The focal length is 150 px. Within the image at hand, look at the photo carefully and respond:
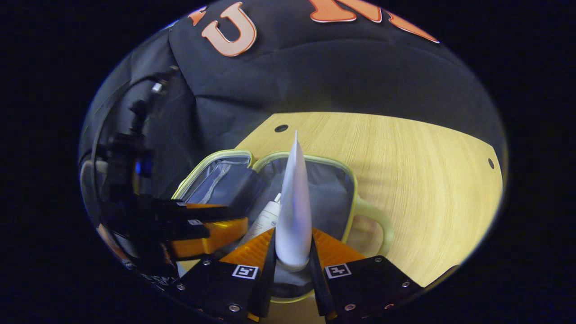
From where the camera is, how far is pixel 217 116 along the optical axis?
66.0 cm

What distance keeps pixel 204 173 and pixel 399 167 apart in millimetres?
513

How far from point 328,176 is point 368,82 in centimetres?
32.9

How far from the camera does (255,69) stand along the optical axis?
1.313 ft

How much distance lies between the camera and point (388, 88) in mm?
279

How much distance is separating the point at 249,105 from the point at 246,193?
0.486 metres

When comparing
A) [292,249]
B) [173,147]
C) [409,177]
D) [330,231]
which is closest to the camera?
[292,249]

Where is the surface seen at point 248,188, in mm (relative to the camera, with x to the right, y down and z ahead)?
(-79, 48, 269)

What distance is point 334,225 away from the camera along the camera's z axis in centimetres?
21.1

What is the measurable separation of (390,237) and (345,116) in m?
0.436

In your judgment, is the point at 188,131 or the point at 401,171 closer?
the point at 401,171

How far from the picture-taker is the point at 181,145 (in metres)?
0.589

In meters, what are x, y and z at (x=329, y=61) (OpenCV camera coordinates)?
(0.111, -0.331, 0.291)

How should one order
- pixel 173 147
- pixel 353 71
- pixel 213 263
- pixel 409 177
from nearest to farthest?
pixel 213 263
pixel 409 177
pixel 353 71
pixel 173 147

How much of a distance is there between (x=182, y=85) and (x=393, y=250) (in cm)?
106.7

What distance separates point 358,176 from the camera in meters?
0.280

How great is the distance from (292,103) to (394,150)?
1.301 ft

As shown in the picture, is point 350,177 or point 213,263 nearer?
point 213,263

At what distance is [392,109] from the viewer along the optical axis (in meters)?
0.334

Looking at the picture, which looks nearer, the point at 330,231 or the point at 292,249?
the point at 292,249

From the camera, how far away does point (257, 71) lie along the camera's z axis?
405mm

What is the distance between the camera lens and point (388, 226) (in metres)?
0.186

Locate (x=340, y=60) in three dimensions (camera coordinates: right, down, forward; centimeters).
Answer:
(14.0, -32.5, 27.3)
